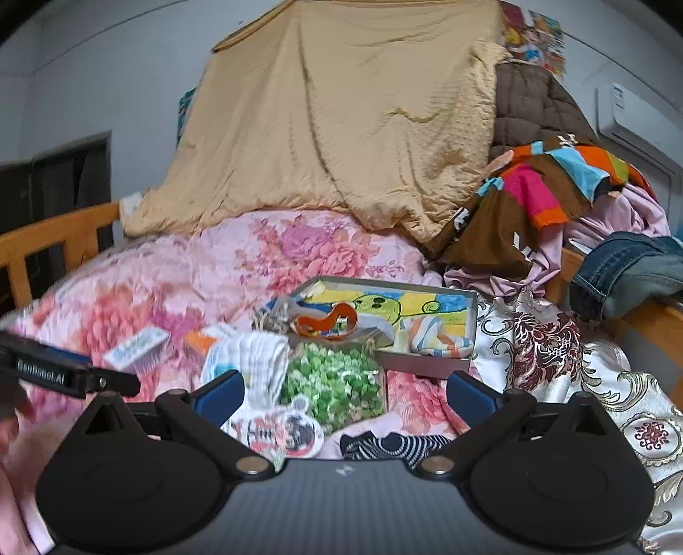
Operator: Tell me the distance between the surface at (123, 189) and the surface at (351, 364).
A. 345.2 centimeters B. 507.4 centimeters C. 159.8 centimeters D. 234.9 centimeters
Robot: C
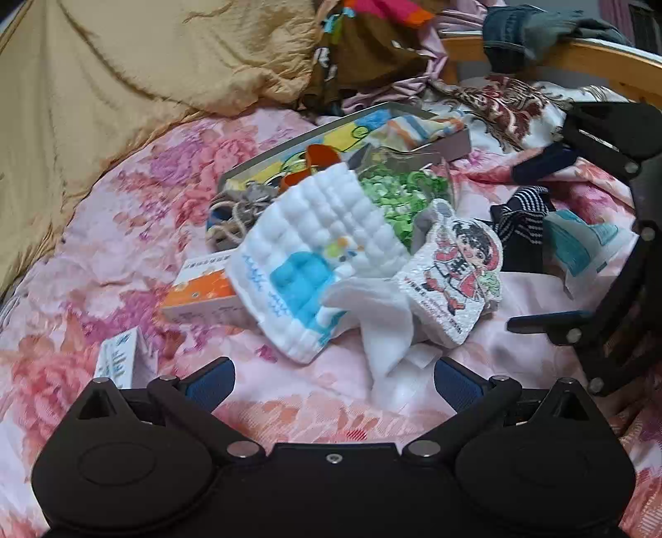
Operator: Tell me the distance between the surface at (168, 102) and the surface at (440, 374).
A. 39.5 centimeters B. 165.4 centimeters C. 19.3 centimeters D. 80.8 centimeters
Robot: D
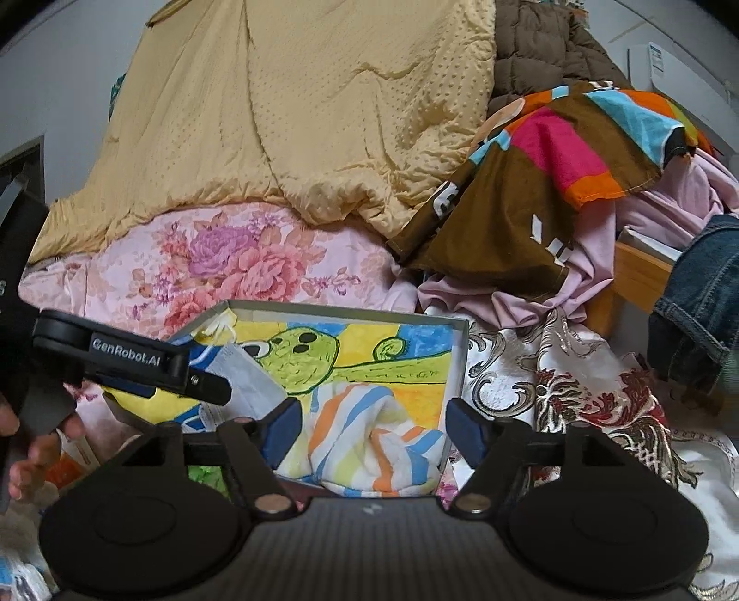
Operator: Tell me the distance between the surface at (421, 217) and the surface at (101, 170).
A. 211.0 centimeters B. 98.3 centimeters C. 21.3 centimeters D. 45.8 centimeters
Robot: B
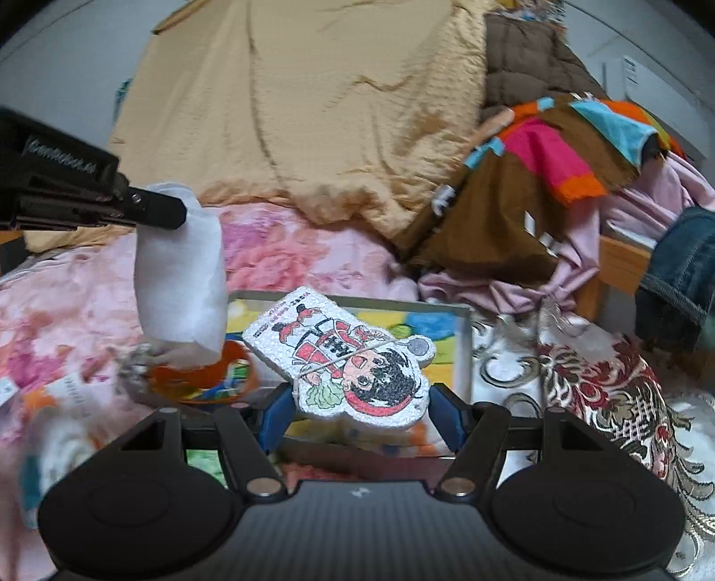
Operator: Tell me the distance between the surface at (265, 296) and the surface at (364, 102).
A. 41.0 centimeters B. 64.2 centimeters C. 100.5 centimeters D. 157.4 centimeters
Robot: B
